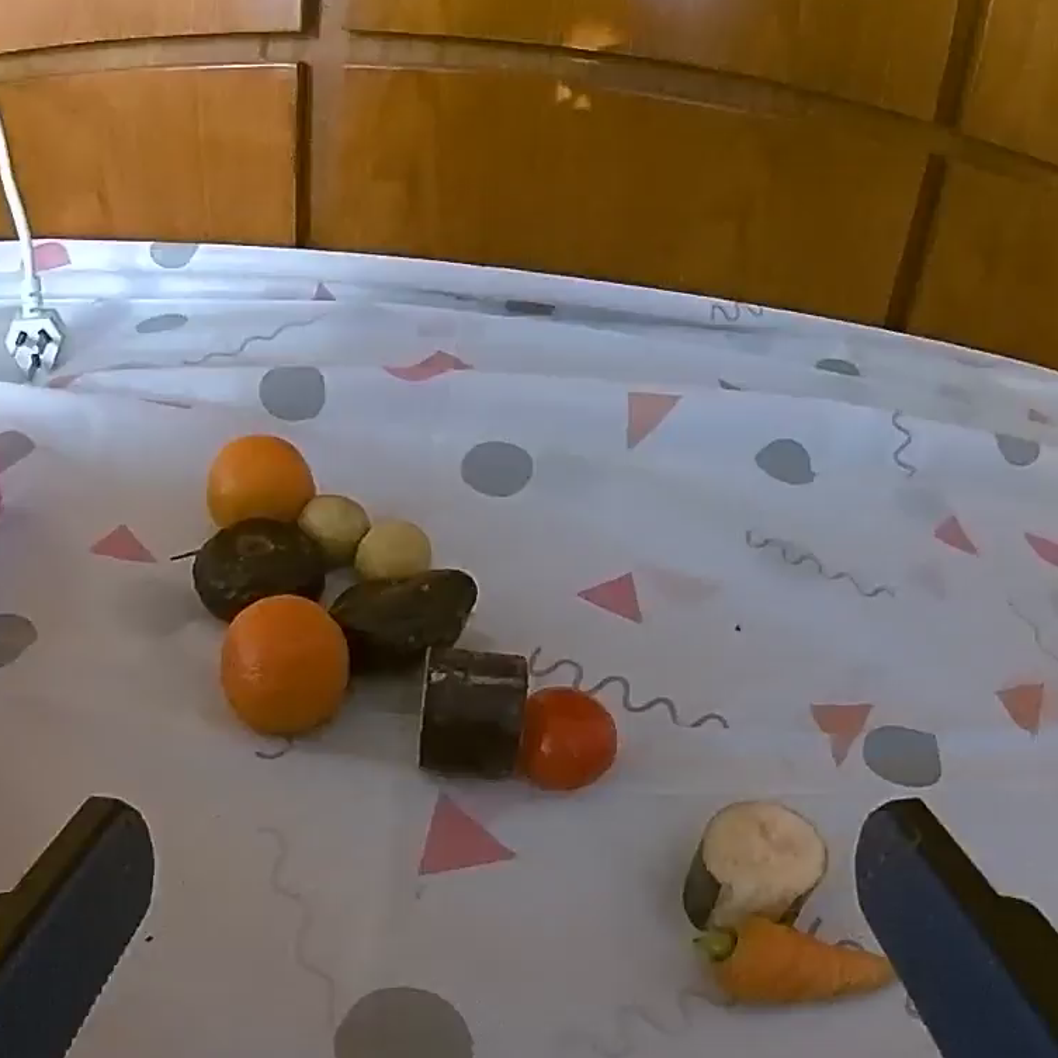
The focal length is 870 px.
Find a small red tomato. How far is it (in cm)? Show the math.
Location: (568, 741)
Endpoints: (561, 791), (578, 689)
Size in the image = sqrt((578 - 561)**2 + (791 - 689)**2) = 103 px
Actual size ~ 2.9 cm
Depth = focal length * actual size / size in the image = 870 * 2.9 / 103 = 24.5 cm
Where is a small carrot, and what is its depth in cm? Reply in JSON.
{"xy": [797, 968], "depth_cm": 17.9}
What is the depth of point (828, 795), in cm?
24.4
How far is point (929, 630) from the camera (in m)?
0.314
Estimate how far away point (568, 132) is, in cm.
46.2
